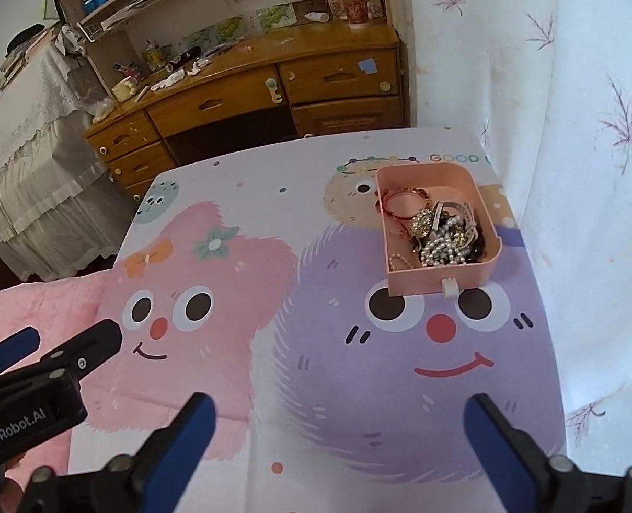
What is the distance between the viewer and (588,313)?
0.202 metres

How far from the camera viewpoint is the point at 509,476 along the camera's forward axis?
0.199 feet

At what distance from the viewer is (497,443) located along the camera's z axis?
0.071 metres

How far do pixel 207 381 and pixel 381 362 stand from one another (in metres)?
0.203

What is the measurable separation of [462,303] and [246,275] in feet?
0.891

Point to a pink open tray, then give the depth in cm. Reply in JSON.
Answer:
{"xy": [483, 207], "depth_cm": 34.4}

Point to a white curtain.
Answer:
(627, 207)

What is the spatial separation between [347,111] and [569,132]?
81.9 centimetres

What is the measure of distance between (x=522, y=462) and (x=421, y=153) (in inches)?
19.81

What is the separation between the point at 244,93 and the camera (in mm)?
890

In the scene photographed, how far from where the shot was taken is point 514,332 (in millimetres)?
293

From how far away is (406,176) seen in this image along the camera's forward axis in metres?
0.427

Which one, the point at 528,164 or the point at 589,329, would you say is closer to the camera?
the point at 589,329

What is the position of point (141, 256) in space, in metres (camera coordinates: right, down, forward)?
(-0.305, -0.009, 0.504)

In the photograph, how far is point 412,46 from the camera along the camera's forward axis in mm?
478

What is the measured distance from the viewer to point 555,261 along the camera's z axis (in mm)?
264

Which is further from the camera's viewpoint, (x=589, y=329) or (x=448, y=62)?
(x=448, y=62)

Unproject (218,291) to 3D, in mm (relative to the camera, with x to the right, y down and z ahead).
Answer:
(-131, 44, 414)

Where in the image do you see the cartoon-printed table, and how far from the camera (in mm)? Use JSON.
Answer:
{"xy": [339, 390], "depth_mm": 303}
